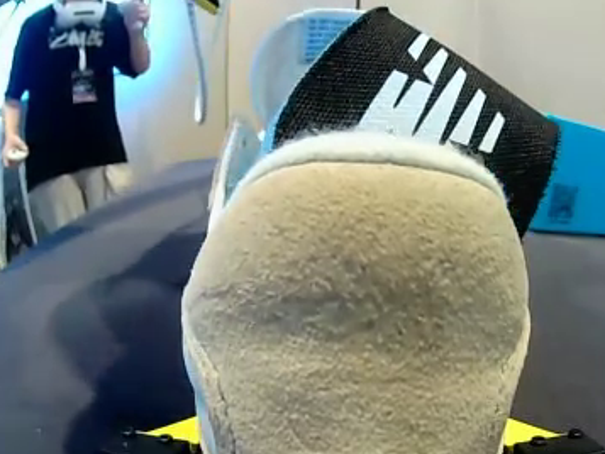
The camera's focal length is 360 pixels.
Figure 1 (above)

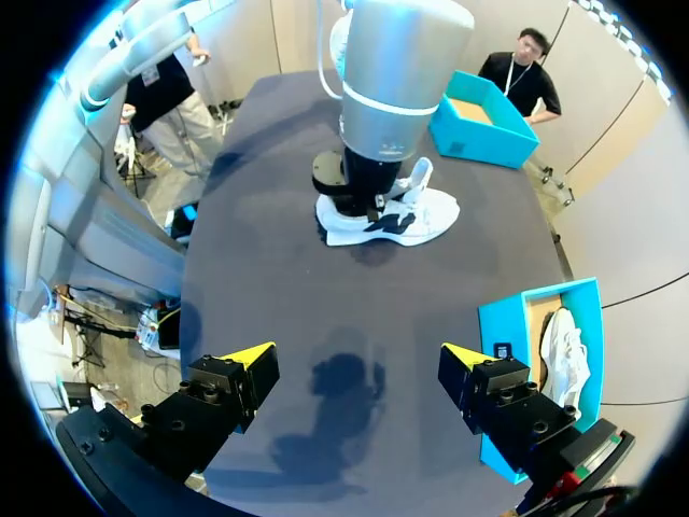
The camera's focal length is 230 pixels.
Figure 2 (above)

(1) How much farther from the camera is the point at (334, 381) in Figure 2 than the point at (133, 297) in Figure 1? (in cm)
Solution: 11.6 cm.
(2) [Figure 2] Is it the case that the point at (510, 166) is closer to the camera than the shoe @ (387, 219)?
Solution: No.
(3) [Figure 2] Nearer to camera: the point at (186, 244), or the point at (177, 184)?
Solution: The point at (186, 244).
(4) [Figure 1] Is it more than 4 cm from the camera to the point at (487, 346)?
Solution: Yes.
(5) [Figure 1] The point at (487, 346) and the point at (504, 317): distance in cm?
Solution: Roughly 0.6 cm.
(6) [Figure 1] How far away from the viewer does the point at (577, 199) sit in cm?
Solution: Roughly 33.6 cm.
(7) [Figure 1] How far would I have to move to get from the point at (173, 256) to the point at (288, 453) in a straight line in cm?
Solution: Roughly 28.9 cm.
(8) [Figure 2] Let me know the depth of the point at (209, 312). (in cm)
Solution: Roughly 38.8 cm.
